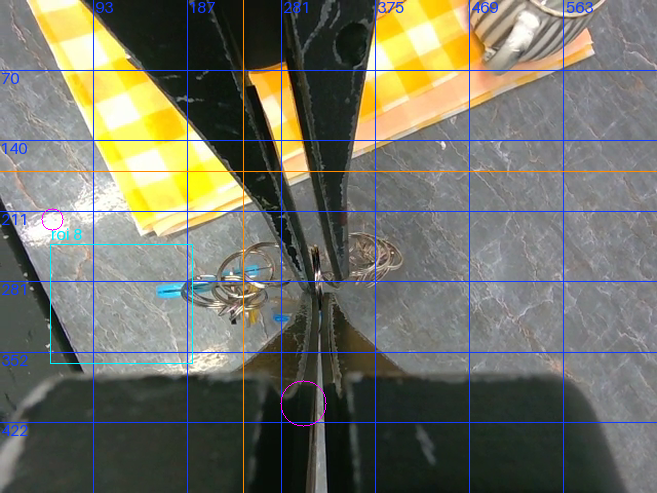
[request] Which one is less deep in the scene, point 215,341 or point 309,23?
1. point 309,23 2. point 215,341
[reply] 1. point 309,23
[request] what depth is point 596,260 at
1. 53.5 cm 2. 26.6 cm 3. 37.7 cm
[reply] 3. 37.7 cm
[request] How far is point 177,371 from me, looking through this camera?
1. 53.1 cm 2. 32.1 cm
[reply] 2. 32.1 cm
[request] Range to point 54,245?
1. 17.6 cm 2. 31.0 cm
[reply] 2. 31.0 cm
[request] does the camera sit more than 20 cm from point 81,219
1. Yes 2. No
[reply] 1. Yes
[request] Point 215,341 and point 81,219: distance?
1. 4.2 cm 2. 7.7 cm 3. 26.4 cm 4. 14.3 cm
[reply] 4. 14.3 cm
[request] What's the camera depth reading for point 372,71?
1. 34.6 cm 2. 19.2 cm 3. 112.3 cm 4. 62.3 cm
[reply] 1. 34.6 cm
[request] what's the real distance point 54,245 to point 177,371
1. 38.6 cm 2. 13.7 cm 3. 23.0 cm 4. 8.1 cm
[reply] 2. 13.7 cm
